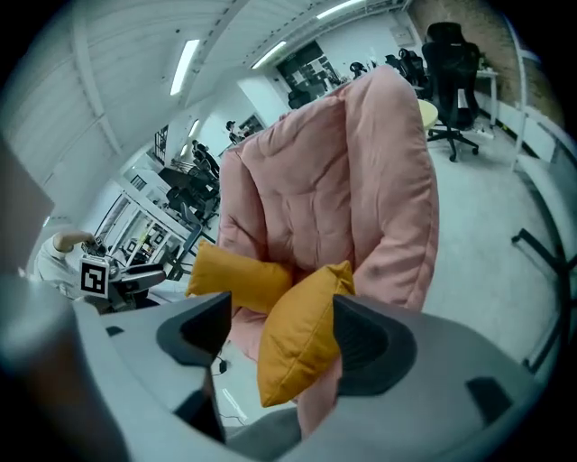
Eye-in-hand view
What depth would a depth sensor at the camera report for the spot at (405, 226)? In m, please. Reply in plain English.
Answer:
Its depth is about 0.143 m.
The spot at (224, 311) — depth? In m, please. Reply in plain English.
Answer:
It's about 0.070 m away.
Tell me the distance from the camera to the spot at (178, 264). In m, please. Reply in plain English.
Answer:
It's about 1.384 m away.
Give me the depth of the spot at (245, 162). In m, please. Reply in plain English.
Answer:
About 0.434 m.
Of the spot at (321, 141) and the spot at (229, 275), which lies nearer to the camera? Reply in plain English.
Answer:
The spot at (321, 141) sits closer.
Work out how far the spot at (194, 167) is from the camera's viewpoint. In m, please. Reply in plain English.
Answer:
Roughly 2.546 m from the viewpoint.
